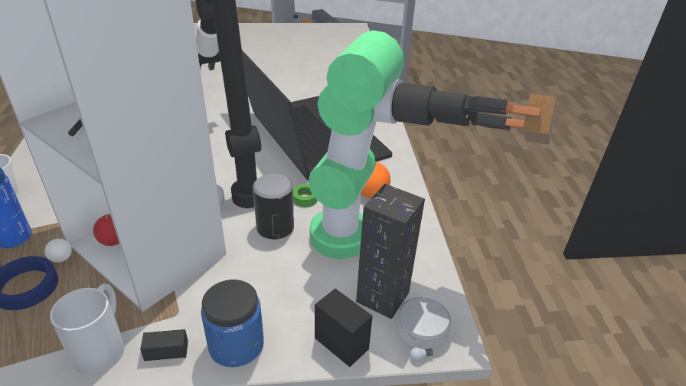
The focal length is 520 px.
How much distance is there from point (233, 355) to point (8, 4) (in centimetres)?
59.1

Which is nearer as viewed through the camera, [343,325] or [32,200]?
[343,325]

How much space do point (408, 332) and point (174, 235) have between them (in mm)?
404

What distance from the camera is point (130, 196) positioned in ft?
2.451

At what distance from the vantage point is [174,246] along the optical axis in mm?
861

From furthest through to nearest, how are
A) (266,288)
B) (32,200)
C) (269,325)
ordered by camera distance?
(32,200)
(266,288)
(269,325)

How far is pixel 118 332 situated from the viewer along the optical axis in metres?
0.784

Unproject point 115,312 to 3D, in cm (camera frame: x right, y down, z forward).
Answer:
(-37.5, 19.6, 86.5)

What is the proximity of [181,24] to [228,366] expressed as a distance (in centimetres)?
49.2

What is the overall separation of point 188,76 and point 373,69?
26.0cm

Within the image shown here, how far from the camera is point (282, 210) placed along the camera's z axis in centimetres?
96.9

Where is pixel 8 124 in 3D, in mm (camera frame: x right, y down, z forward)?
(-1578, -323, 2471)

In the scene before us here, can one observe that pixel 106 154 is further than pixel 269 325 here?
No

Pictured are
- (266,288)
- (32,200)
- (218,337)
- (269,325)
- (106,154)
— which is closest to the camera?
(106,154)

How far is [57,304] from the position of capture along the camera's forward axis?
74.5cm

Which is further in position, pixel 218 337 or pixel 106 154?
pixel 218 337

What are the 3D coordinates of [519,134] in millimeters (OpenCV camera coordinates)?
(865, -287, 2570)

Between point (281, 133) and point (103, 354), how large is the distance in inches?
23.73

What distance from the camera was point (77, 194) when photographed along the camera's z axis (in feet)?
3.110

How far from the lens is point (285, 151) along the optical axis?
1.233 meters

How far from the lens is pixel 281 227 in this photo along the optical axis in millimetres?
993

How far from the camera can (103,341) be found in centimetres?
75.0

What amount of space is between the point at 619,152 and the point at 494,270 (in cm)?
55.6
